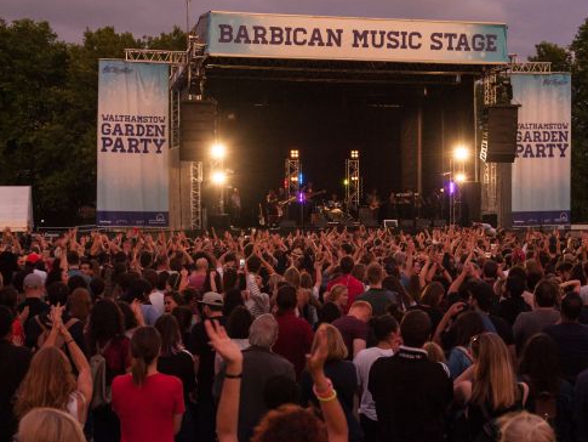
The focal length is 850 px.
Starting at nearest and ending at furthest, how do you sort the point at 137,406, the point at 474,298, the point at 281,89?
the point at 137,406
the point at 474,298
the point at 281,89

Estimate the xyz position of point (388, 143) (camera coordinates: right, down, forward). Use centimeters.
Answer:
(312, -254, 2811)

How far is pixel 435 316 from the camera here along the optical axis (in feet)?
21.4

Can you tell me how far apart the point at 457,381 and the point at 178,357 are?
5.55ft

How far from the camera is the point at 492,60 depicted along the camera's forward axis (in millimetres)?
21352

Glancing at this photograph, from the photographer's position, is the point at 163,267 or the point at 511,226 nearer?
the point at 163,267

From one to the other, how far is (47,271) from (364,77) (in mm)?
15372

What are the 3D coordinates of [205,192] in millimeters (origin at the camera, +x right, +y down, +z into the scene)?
(-2383, -768, 23100)

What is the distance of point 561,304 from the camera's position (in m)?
5.75

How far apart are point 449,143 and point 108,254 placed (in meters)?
15.2

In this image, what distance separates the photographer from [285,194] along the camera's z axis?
2662cm

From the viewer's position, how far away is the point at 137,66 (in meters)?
22.2

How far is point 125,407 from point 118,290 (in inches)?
169

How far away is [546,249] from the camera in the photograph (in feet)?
37.0

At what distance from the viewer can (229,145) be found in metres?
27.2

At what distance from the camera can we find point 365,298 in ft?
22.3

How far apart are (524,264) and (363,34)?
12.9m

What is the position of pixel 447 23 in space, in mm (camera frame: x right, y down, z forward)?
(3819, -4887, 21100)

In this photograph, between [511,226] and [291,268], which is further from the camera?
[511,226]

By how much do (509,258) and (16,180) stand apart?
32254mm

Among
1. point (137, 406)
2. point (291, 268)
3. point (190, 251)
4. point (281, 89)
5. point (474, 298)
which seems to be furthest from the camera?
point (281, 89)

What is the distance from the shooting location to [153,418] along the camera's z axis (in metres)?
4.29

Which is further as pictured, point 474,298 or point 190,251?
point 190,251
